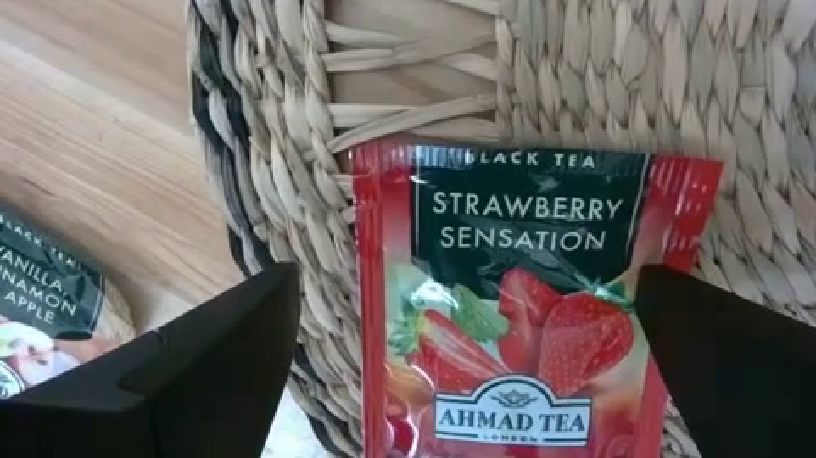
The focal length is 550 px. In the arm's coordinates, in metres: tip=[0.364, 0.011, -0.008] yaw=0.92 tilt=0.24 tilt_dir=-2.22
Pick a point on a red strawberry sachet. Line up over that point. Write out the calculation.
Red strawberry sachet: pixel (528, 309)
Going straight down, the gripper lands at: (473, 280)
Gap right in the image: about 0.011 m
Gap up in the image: about -0.003 m
Image right, in the arm's axes = (cos(yaw), sin(yaw)) = (cos(0.92), sin(0.92)) = (0.606, 0.796)
Image up, in the arm's axes = (-sin(yaw), cos(yaw)) = (-0.796, 0.606)
Move = gap right * image right + gap up * image up = 0.011 * (0.606, 0.796) + (-0.003) * (-0.796, 0.606) = (0.009, 0.007) m
Goal = tip + move = (0.364, 0.011) + (0.009, 0.007) = (0.373, 0.018) m
Distance to move = sqrt(0.009^2 + 0.007^2) = 0.011 m
Lined up to begin with (within 0.02 m)? 0.011 < 0.02, so yes
